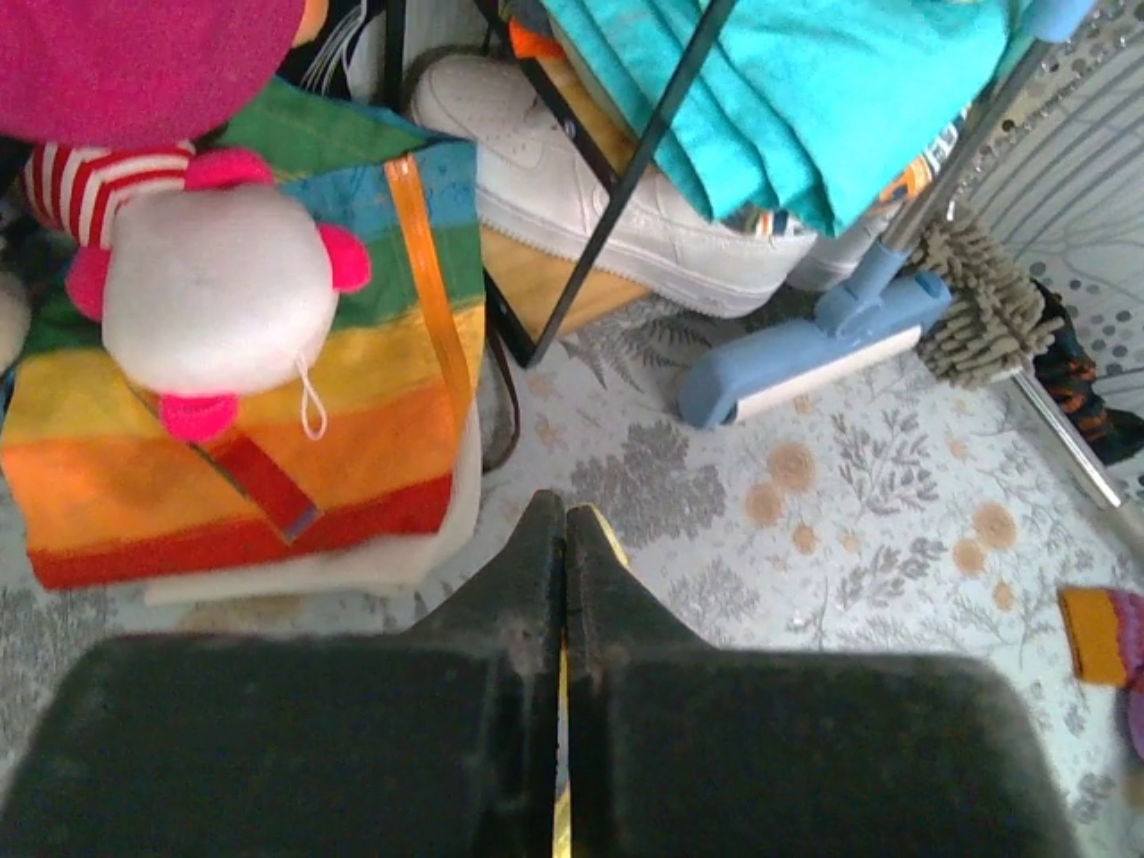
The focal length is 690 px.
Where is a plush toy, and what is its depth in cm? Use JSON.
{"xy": [211, 281], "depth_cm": 33.7}
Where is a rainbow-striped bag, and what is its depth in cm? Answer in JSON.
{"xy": [120, 501], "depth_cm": 35.2}
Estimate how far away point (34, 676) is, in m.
0.364
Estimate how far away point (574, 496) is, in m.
0.477
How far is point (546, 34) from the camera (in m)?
0.296
